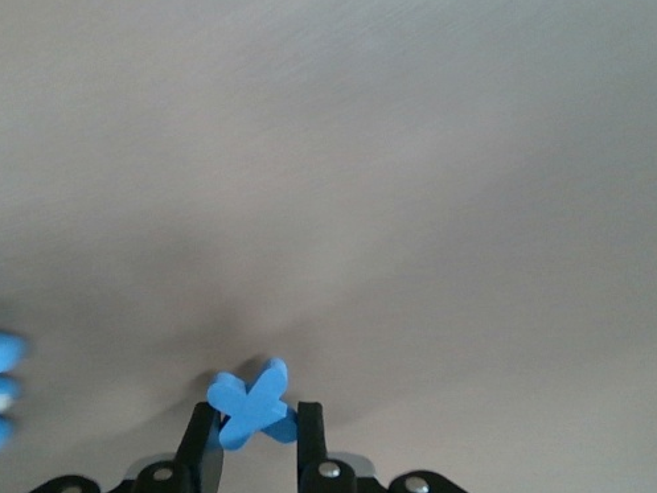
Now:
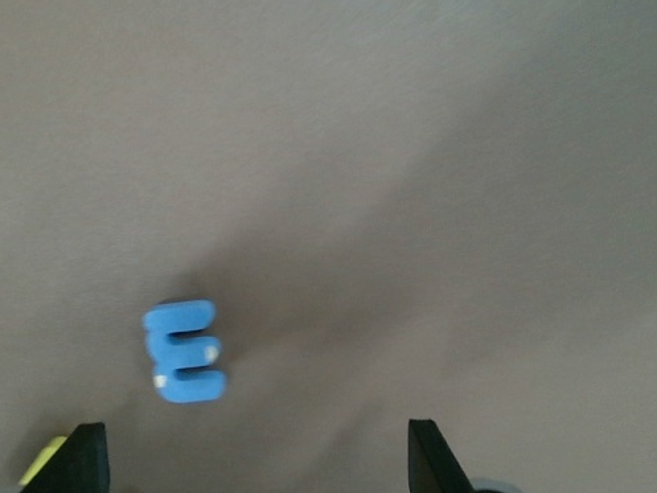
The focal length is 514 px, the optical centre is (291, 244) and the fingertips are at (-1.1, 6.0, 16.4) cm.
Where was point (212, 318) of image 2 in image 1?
[15, 361]
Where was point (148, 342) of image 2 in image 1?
out of view
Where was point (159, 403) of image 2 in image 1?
out of view
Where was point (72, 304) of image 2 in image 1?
out of view
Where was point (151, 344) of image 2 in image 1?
out of view
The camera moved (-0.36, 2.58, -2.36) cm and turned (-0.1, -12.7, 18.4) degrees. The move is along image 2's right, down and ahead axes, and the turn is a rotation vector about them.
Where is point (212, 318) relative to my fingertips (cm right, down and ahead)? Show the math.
In image 1: (15, 361)
Lens distortion: small
Without the rotation = (15, 361) rotated by (0.1, 12.7, -18.4) degrees = (192, 409)
Parallax in y = 409 - 318 = 91 px
Pixels from centre = 409 - 244 = 165 px
Depth = (focal length · move down - pixels from centre · move ahead) / parallax = (514 · 2.58 - 165 · (-2.36)) / 91 = (1326.12 - (-389.4)) / 91 = 1715.52 / 91 = 18.9 cm
Right of the camera = (x - centre x) · depth / focal length = (212 - 291) · 18.9 / 514 = -2.9 cm
Down from the camera = (y - centre y) · depth / focal length = (318 - 244) · 18.9 / 514 = 2.7 cm
From the fingertips = (right, down, depth) - fingertips = (-2.9, 2.7, 18.9) - (-1.1, 6.0, 16.4) = (-1.8, -3.3, 2.5) cm
Between the fingers? no
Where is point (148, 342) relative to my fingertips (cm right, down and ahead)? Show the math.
In image 1: out of view, so can't triangulate
Depth ≈ 18.2 cm
Right of the camera = (x - centre x) · depth / focal length = (148 - 291) · 18.2 / 514 = -5.1 cm
Down from the camera = (y - centre y) · depth / focal length = (342 - 244) · 18.2 / 514 = 3.5 cm
From the fingertips = (right, down, depth) - fingertips = (-5.1, 3.5, 18.2) - (-1.1, 6.0, 16.4) = (-4.0, -2.5, 1.8) cm
Between the fingers? no
